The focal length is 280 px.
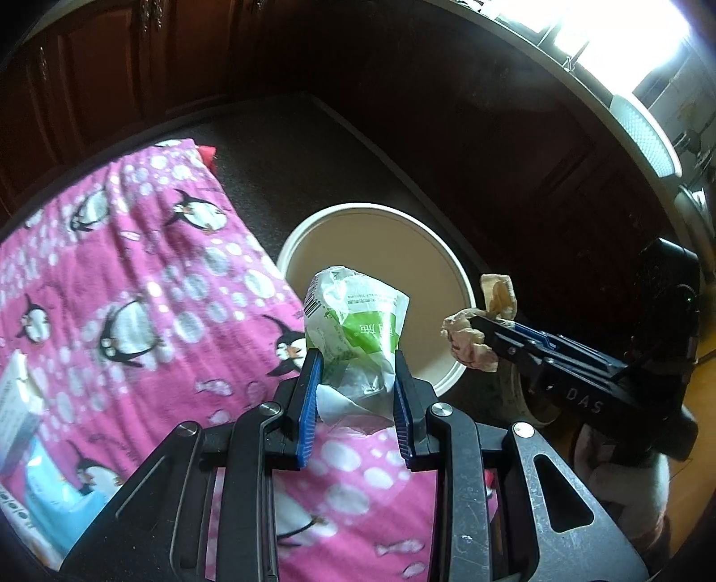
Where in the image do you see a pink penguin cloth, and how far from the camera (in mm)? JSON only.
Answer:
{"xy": [134, 278], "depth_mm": 155}

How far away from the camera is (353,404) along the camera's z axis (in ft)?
0.333

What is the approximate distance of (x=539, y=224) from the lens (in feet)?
2.415

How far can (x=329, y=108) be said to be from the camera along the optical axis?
3.782 ft

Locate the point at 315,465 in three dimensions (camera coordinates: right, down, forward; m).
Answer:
(-0.022, 0.098, 0.135)

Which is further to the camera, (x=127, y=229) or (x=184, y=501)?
(x=127, y=229)

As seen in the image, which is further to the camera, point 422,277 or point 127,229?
point 422,277

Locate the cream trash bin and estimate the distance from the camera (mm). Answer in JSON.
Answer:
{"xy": [452, 273], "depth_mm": 387}

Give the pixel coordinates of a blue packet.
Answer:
[49,506]

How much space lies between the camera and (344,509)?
4.71 inches

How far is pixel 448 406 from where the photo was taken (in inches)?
3.08

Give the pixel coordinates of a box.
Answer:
[14,403]

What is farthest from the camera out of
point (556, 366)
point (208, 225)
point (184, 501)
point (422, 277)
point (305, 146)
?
point (305, 146)

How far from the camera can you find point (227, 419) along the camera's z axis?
140 mm

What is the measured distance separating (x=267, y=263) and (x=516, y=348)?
0.182 m

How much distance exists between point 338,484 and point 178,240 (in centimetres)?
19.9

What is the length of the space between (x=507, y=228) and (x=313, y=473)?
966 mm

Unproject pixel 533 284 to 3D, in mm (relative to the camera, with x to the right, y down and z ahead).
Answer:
(654, -34, 857)

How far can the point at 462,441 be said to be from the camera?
6.3cm

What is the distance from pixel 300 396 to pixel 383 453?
3.71 inches

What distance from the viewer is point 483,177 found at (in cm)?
81.8
